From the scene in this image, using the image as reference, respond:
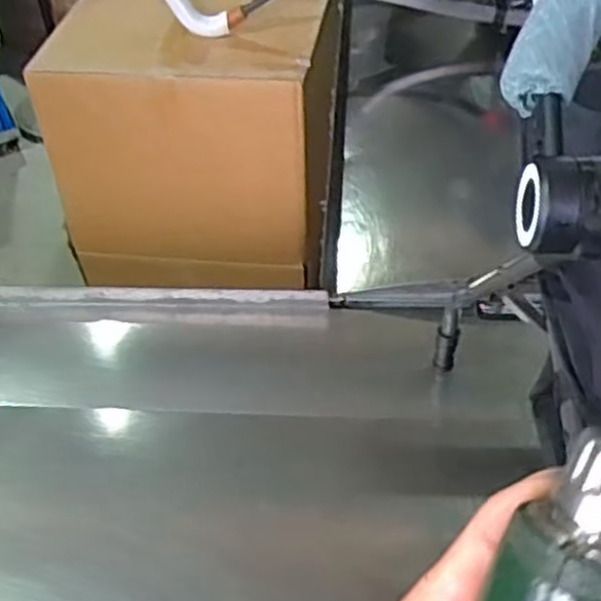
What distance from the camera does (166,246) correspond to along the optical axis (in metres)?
1.93

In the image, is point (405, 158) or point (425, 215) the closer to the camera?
point (425, 215)

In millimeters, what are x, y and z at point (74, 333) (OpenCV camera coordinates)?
(-348, 51, 1149)

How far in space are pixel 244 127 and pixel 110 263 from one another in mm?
584

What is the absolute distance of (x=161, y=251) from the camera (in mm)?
1942

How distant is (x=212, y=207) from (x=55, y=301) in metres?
0.70

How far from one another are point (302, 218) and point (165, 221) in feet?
1.18

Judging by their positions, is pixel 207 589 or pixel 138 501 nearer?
pixel 207 589

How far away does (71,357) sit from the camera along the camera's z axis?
1.15 m

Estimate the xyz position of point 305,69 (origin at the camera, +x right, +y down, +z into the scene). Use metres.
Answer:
(0.006, -0.448, 1.527)

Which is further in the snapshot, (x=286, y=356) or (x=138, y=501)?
(x=286, y=356)

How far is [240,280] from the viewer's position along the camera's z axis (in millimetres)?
1972

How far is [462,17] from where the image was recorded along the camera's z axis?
1.56 m

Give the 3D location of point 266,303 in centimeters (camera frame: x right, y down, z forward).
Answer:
(-5.0, 0.5, 108.9)

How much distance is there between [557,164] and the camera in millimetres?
451

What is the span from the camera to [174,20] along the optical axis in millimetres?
1696

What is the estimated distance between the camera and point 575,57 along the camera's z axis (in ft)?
1.60

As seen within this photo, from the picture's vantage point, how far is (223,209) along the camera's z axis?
178.2 centimetres

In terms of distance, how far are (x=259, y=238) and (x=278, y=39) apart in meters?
0.44

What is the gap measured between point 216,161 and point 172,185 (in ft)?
0.47

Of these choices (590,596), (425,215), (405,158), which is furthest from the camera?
(405,158)

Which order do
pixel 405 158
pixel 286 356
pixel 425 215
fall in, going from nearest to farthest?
pixel 286 356 < pixel 425 215 < pixel 405 158

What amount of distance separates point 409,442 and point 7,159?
2159mm
